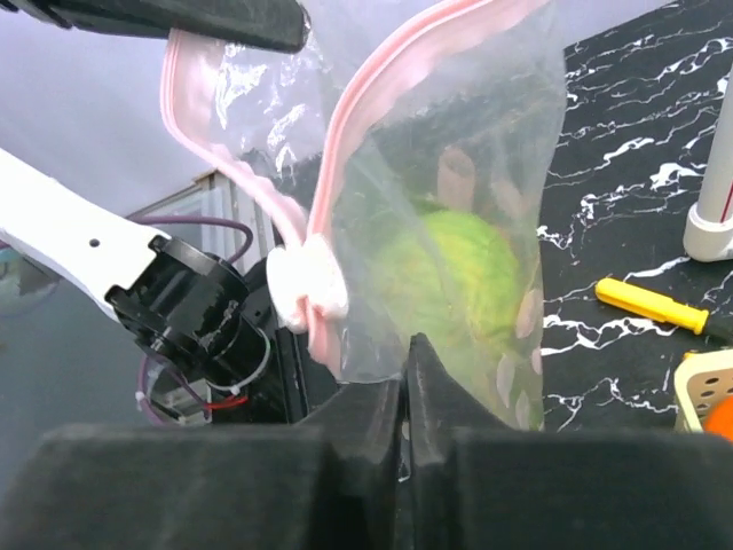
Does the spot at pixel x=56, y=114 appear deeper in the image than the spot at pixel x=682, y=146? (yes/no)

Yes.

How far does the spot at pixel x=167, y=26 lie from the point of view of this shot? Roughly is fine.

15 centimeters.

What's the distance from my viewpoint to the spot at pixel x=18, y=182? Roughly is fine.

36 centimeters.

